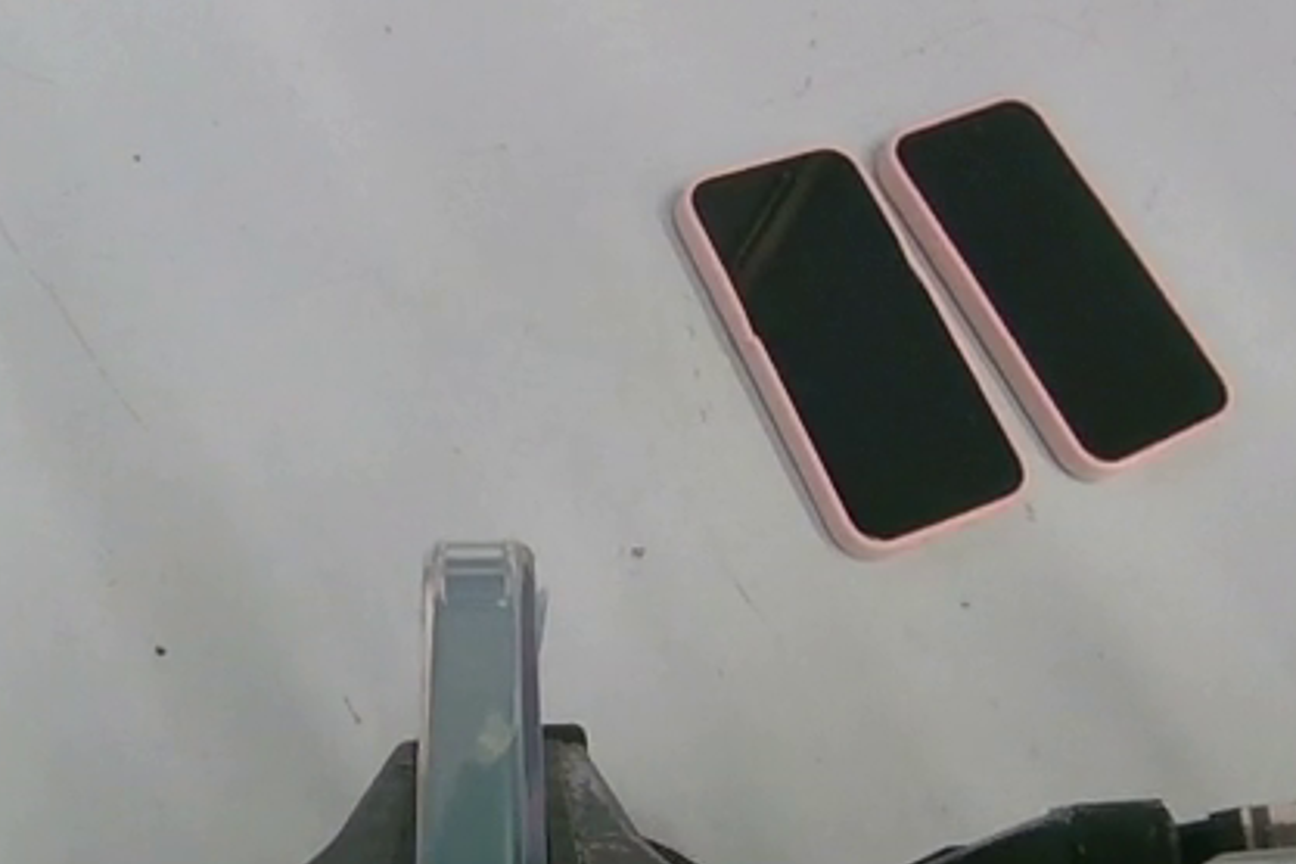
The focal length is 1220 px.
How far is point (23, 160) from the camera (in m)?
0.399
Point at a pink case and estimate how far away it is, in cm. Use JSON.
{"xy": [909, 200], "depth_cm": 44.6}
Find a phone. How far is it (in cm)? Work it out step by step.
Pixel: (1095, 352)
Edge pixels: (947, 120), (1157, 446)
Apparent size = √((1157 − 947)² + (446 − 120)²) = 388 px
Actual size ≈ 14.6 cm
Distance from the camera = focal length × actual size ÷ apparent size = 1220 × 14.6 ÷ 388 = 45.9 cm
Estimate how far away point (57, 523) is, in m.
0.360
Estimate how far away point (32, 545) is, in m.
0.357
